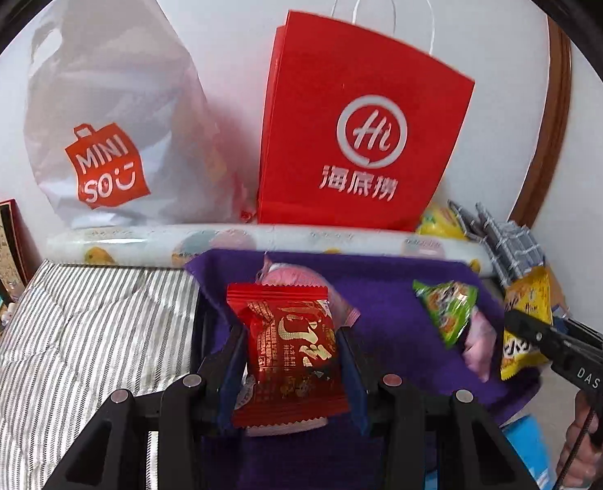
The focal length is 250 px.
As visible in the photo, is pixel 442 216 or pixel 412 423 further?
pixel 442 216

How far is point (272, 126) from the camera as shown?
0.23 m

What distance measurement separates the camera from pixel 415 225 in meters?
0.33

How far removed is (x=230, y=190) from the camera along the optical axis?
286 millimetres

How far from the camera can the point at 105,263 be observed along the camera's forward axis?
0.20m

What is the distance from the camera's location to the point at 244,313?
0.11 m

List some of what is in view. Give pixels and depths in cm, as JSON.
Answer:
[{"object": "green packet", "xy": [447, 308], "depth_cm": 21.8}, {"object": "purple cloth", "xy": [381, 279], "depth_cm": 26.6}, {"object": "pink packet", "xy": [479, 345], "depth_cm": 18.6}, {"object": "white bag", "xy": [112, 120], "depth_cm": 15.0}, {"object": "red packet", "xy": [292, 353], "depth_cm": 9.6}, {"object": "red bag", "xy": [361, 129], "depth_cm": 24.5}]

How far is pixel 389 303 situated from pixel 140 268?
0.877 feet

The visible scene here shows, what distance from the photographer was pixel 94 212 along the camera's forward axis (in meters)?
0.20

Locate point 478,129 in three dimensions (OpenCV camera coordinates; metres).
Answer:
(0.366, -0.249, 0.381)

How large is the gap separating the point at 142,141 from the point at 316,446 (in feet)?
0.90

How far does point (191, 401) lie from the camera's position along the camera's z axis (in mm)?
60

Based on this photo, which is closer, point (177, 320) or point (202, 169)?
point (177, 320)

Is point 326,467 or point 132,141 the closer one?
point 326,467

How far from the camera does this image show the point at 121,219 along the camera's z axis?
21.4 centimetres

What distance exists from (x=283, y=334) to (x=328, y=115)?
0.724ft

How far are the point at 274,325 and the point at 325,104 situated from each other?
8.64 inches

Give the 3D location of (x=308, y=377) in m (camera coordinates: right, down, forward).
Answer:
(0.003, 0.054, 0.093)
